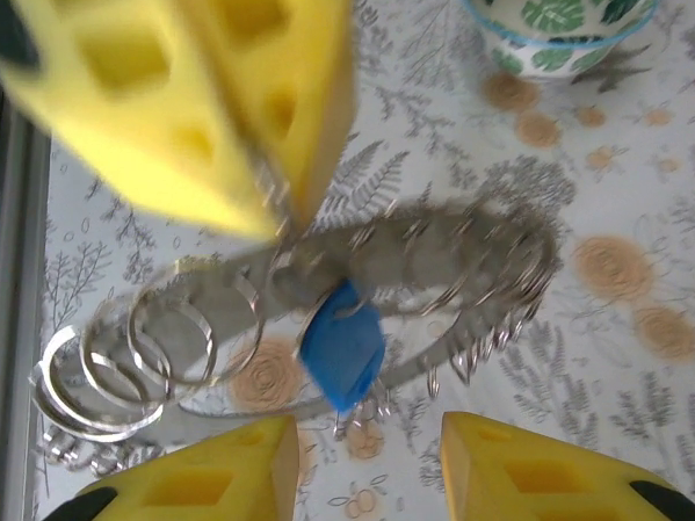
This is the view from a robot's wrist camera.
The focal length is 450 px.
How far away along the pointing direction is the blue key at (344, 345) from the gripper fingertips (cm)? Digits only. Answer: 0.8
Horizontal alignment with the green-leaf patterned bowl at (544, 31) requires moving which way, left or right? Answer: right
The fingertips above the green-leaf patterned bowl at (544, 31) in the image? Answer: no
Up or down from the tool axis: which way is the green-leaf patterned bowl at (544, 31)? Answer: up
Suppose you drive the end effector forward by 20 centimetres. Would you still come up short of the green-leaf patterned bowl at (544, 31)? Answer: yes
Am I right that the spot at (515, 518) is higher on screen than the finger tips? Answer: no
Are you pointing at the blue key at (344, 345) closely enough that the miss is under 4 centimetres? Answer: yes
